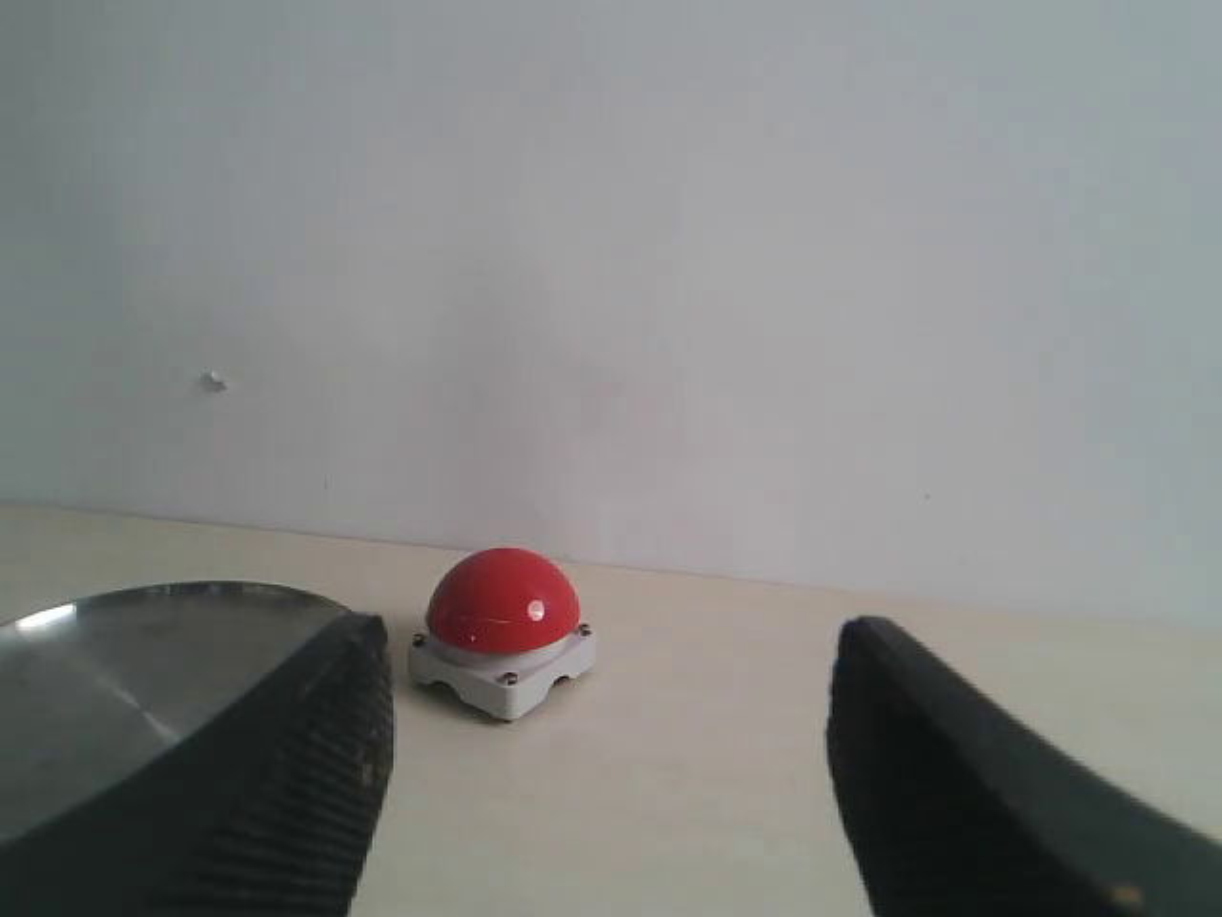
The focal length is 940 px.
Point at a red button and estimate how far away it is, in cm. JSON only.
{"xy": [503, 600], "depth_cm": 52.6}
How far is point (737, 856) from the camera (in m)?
0.429
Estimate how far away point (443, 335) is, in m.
0.695
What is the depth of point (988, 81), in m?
0.577
